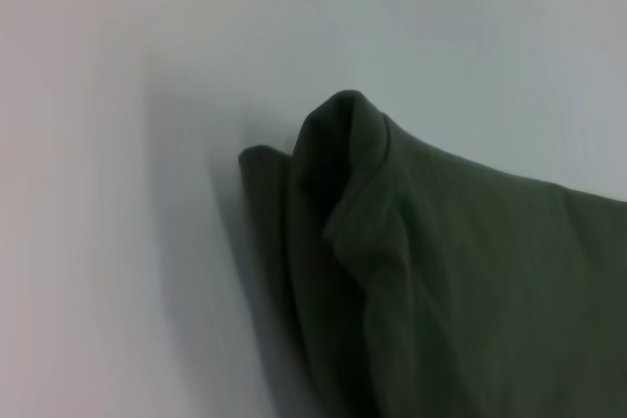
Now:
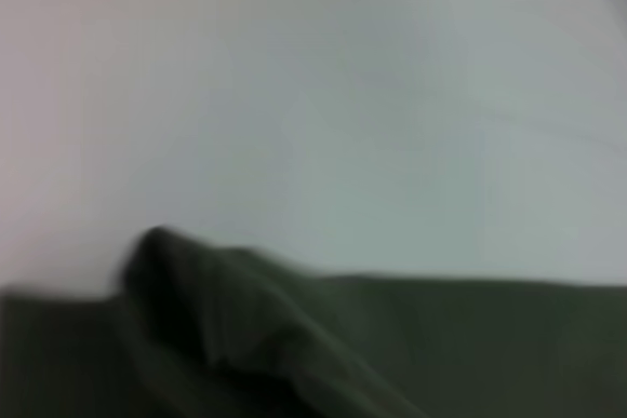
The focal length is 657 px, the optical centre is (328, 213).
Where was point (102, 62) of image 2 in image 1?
out of view
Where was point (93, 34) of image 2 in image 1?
out of view
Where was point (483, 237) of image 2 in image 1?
[578, 155]
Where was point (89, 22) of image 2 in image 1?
out of view
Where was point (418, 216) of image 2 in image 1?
[509, 116]
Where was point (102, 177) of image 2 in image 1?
out of view
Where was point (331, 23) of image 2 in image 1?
out of view
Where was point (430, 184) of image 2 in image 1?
[525, 83]
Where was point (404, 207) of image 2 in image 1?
[494, 103]
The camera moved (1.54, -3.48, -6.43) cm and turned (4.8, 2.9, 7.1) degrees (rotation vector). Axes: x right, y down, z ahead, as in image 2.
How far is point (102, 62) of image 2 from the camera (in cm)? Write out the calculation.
Same point in image 1: out of view, so can't triangulate
Depth ≈ 33.7 cm
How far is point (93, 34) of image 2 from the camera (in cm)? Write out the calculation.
Same point in image 1: out of view, so can't triangulate
Depth ≈ 34.4 cm
